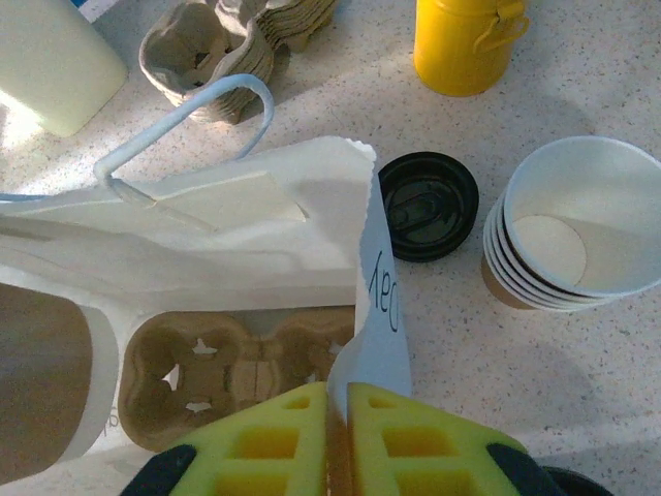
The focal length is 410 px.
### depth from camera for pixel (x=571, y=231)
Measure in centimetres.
28.6 centimetres.

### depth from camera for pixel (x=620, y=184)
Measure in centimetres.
22.8 centimetres.

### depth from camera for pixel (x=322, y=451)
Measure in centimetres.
6.3 centimetres.

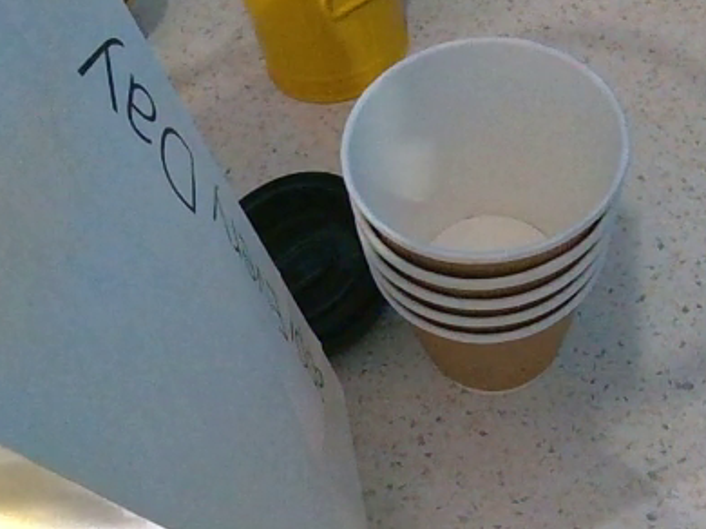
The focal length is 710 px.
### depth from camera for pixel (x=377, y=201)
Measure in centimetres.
24.9 centimetres.

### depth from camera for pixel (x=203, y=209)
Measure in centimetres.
17.3 centimetres.

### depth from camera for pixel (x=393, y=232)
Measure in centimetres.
20.9 centimetres.

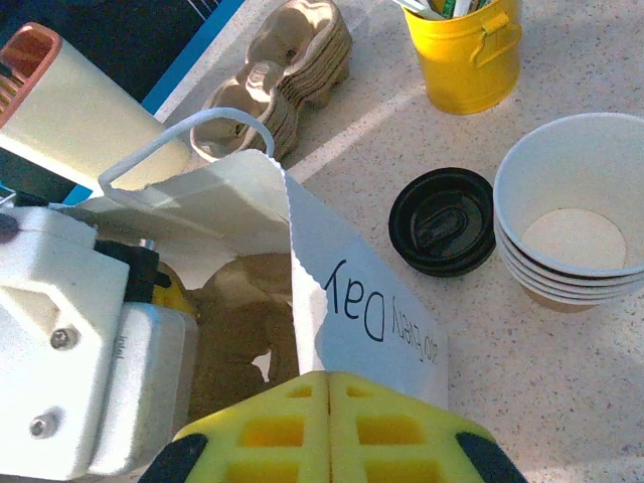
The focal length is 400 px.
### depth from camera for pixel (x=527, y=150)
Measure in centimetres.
21.4 centimetres.

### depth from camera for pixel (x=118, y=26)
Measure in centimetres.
61.6 centimetres.

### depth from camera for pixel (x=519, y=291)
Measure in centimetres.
31.6 centimetres.

